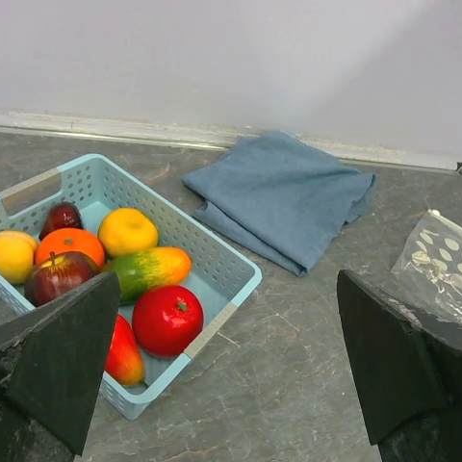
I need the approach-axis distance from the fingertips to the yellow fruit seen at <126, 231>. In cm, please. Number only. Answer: 22
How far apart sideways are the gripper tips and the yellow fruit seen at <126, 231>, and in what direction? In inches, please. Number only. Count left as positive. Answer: 5
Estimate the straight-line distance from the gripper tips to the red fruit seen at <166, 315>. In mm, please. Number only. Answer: 259
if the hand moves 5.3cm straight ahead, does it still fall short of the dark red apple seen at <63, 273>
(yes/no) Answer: yes
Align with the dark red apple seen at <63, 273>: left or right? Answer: left
